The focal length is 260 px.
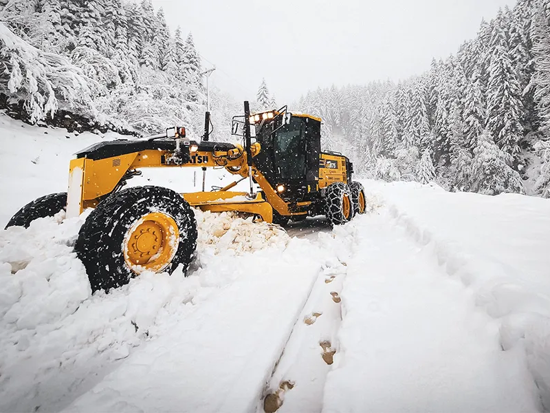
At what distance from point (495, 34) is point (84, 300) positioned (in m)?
34.9

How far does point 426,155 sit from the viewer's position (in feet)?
95.2

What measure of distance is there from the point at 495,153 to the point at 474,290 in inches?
1043

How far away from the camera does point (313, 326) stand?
2.23 meters

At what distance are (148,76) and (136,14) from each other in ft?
21.4

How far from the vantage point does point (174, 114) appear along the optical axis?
19.1 m

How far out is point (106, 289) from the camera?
2.38 meters

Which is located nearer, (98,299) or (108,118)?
(98,299)

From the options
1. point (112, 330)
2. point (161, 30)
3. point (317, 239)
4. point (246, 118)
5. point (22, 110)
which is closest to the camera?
point (112, 330)

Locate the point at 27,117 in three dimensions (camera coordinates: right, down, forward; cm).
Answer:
(-944, -342, 1100)

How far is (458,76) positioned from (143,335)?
1490 inches

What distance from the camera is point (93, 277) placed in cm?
235

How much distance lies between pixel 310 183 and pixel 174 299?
15.2 ft

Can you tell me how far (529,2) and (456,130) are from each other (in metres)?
12.6

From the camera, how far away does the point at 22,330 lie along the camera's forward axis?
188 centimetres

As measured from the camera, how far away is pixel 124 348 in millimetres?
1949

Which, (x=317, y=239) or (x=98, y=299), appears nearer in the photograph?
(x=98, y=299)

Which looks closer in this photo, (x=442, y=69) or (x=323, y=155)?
(x=323, y=155)

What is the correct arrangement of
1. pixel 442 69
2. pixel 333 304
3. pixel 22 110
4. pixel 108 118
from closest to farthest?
pixel 333 304 < pixel 22 110 < pixel 108 118 < pixel 442 69

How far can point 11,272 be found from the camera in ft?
7.03

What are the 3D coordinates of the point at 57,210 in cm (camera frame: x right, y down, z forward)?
(-279, 5, 368)

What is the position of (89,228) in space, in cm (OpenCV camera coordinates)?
(-156, 18, 238)

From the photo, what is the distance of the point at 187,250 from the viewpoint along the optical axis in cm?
301
